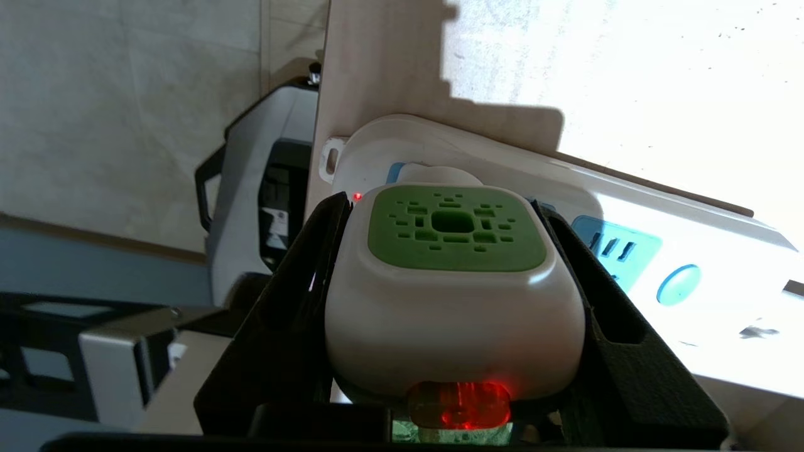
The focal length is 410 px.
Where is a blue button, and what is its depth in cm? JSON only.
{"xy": [679, 284], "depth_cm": 15.9}
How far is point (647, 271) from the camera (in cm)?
15.7
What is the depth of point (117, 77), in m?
1.02
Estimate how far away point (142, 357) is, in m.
0.43
